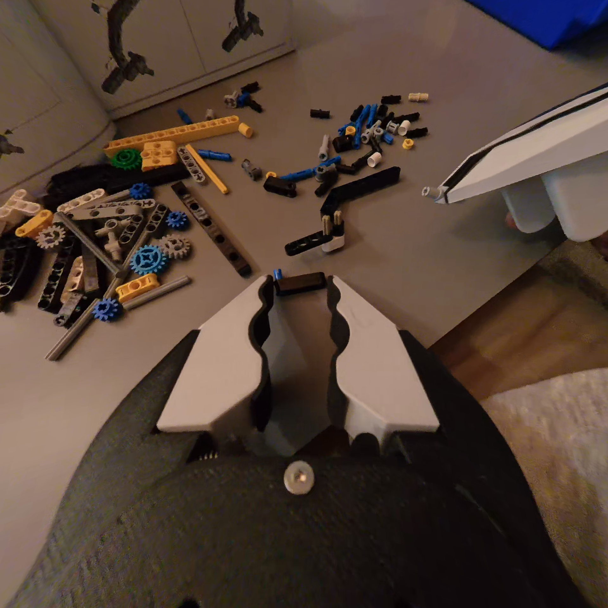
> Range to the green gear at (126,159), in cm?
About 18.3cm.
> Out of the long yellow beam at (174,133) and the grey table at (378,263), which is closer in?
The grey table.
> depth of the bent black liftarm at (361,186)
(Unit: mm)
About 176mm.
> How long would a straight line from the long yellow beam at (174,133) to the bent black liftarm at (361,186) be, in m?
About 0.148m.
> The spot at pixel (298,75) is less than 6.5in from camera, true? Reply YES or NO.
NO.
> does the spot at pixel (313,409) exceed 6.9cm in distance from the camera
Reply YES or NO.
YES.
